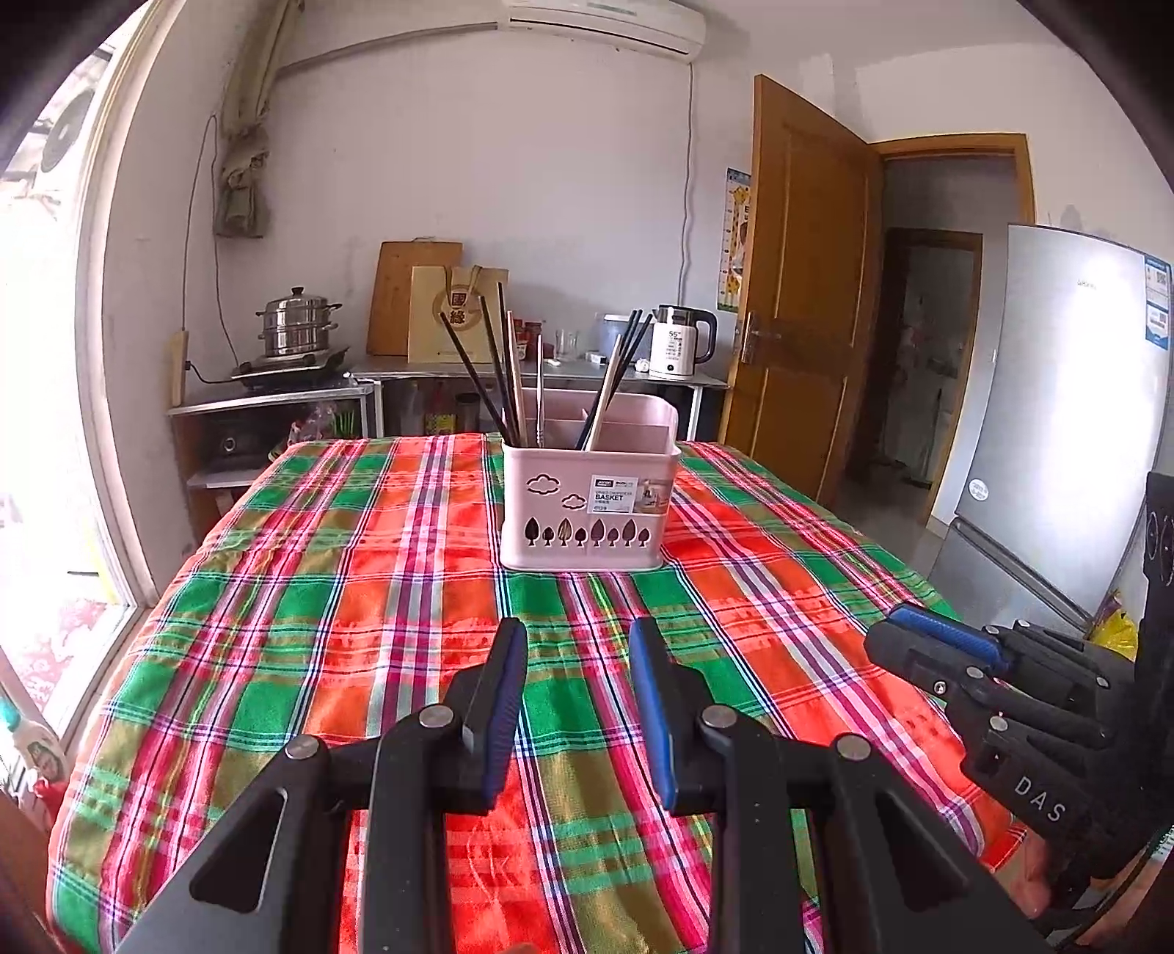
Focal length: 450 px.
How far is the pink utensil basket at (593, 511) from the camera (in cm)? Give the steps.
Physical size ≈ 13.9 cm
Edges: (504, 479), (673, 483)
Apparent size = √((673 - 504)² + (483 - 479)²) = 169 px
Depth = focal length × physical size / apparent size = 450 × 13.9 / 169 = 37.0 cm
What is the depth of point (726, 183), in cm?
149.3
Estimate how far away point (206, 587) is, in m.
0.287
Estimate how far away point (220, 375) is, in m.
1.213
